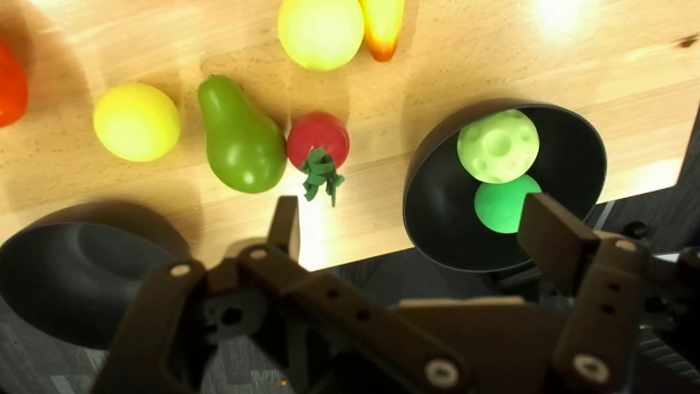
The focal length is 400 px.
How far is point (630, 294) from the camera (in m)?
0.086
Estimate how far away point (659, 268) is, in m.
0.110
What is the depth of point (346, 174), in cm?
37.8
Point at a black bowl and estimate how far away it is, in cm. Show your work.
Pixel: (79, 259)
Edges: (30, 323), (135, 205)
Size in pixels = sqrt((135 - 30)**2 + (323 - 205)**2) = 158 px
Real size ~ 15.8 cm
Distance = focal length * real size / size in pixels = 400 * 15.8 / 158 = 40.0 cm
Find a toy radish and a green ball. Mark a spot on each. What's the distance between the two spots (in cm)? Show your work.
Toy radish: at (317, 141), depth ~ 30.5 cm
Green ball: at (499, 198), depth ~ 34.5 cm
Gap in the image plane ~ 15.9 cm
Depth gap = 34.5 - 30.5 = 4.0 cm
Distance = sqrt(gap in the image plane**2 + depth gap**2) = sqrt(15.9**2 + 4.0**2) = 16.4 cm
